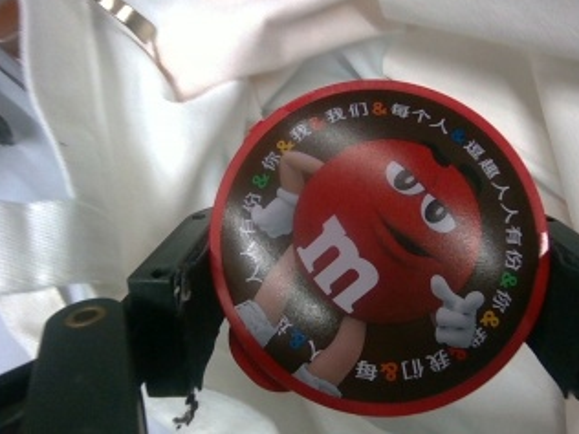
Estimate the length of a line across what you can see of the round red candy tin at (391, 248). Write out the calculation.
Real size ~ 6.7 cm
Opposite edges: (211, 248), (546, 248)
Size in the image = 546 - 211 = 335 px
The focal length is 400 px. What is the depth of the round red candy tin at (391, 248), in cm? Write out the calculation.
Depth = focal length * real size / size in the image = 400 * 6.7 / 335 = 8.0 cm
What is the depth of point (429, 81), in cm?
20.6
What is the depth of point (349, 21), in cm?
17.9
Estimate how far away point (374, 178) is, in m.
0.082
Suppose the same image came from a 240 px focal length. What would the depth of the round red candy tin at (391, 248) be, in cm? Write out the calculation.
Depth = focal length * real size / size in the image = 240 * 6.7 / 335 = 4.8 cm
